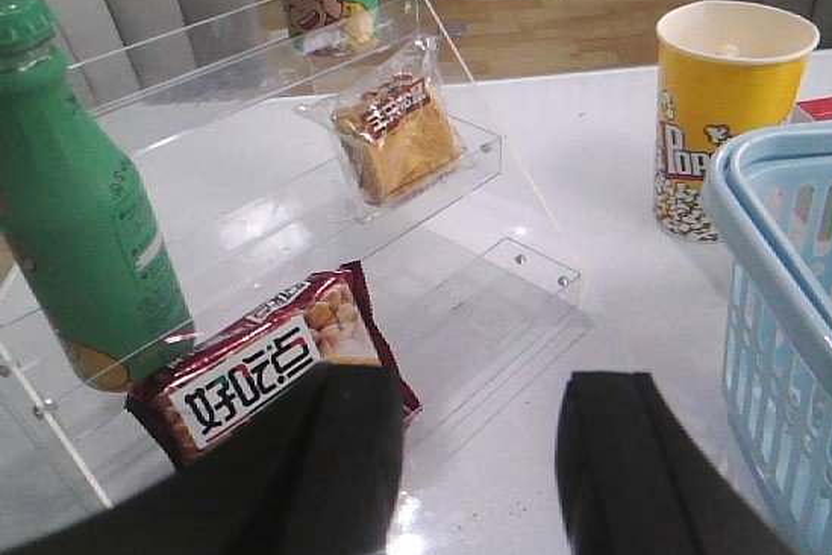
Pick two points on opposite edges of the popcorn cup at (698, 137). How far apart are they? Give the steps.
Real size ≈ 19.8 cm
Edge pixels: (665, 228), (748, 3)
Size in pixels = √((748 - 665)² + (228 - 3)²) = 240 px
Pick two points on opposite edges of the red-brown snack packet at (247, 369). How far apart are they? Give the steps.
Real size ≈ 13.8 cm
Edge pixels: (138, 419), (372, 313)
Size in pixels = √((372 - 138)² + (419 - 313)²) = 257 px
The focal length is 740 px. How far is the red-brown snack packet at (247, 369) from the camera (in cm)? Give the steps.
Depth = focal length × real size / size in pixels = 740 × 13.8 / 257 = 39.7 cm
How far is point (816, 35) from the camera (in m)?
0.560
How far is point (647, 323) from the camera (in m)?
0.580
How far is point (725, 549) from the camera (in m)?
0.074
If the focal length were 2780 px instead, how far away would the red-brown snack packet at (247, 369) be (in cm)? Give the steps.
Depth = focal length × real size / size in pixels = 2780 × 13.8 / 257 = 149.3 cm
